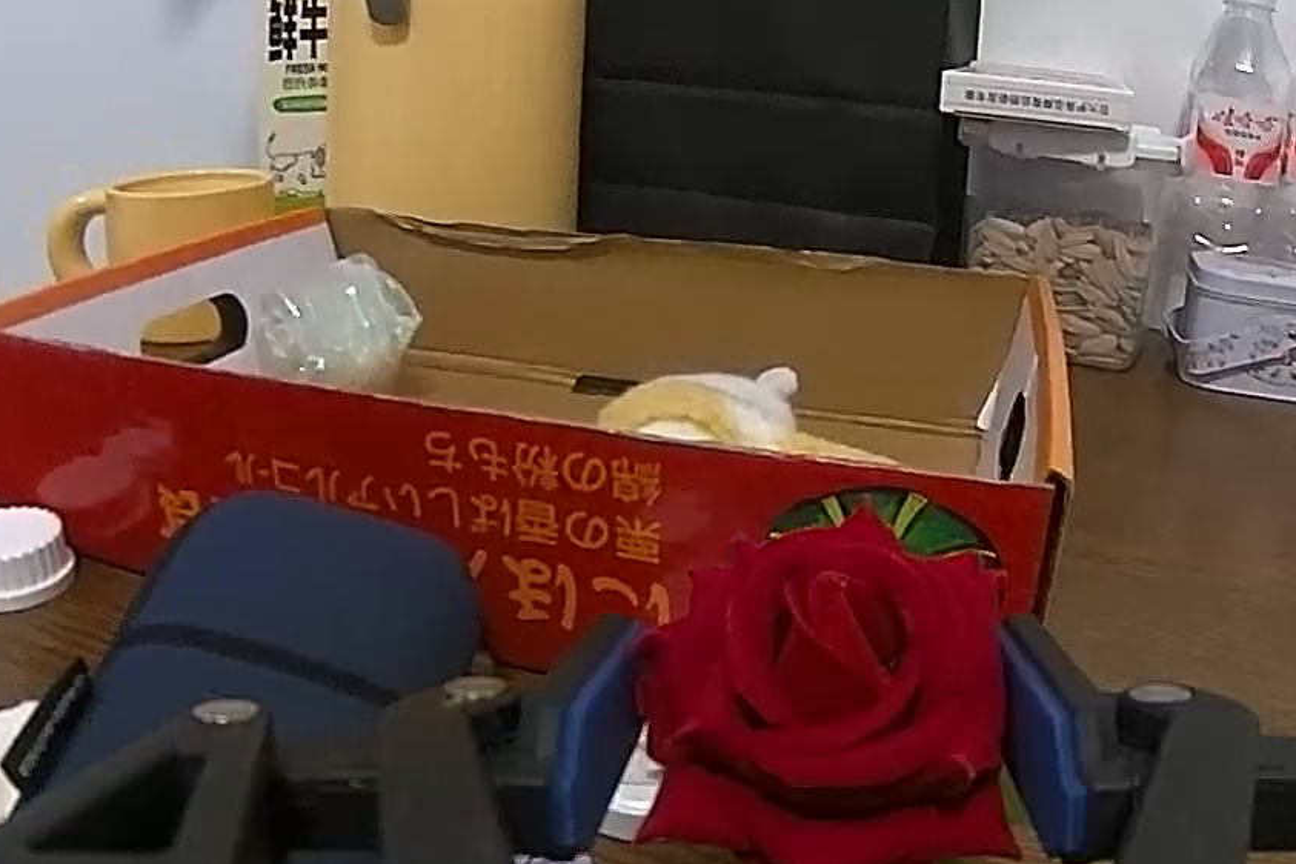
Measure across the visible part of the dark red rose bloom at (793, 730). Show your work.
Real size ≈ 3.9 cm
Opposite edges: (649, 739), (1002, 717)
Size in pixels = √((1002 − 649)² + (739 − 717)²) = 354 px
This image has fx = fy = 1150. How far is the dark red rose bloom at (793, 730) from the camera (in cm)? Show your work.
Depth = focal length × real size / size in pixels = 1150 × 3.9 / 354 = 12.7 cm
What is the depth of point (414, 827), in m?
0.07
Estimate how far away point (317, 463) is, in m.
0.27
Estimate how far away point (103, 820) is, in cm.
7.1
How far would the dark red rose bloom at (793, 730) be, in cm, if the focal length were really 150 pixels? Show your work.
Depth = focal length × real size / size in pixels = 150 × 3.9 / 354 = 1.7 cm
